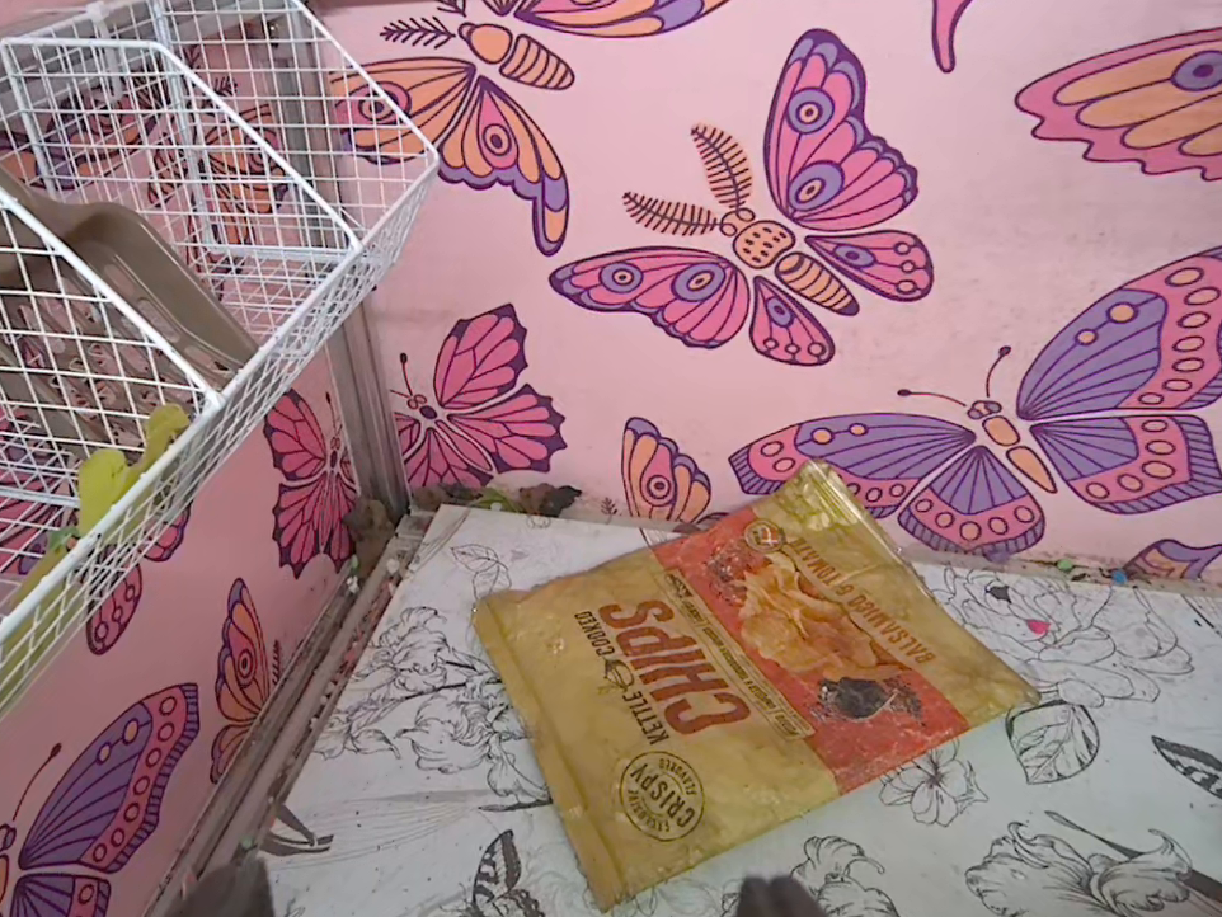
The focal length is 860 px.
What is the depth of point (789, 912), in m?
0.083
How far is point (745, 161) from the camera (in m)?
0.529
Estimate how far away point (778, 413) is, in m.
0.606
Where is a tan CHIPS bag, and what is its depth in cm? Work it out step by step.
Position in the image: (743, 668)
Edges: (687, 536), (817, 804)
Span in the image = sqrt((817 - 687)^2 + (804 - 536)^2) = 298 px
True span ≈ 20.1 cm
Depth = focal length * true span / span in the image = 860 * 20.1 / 298 = 58.0 cm
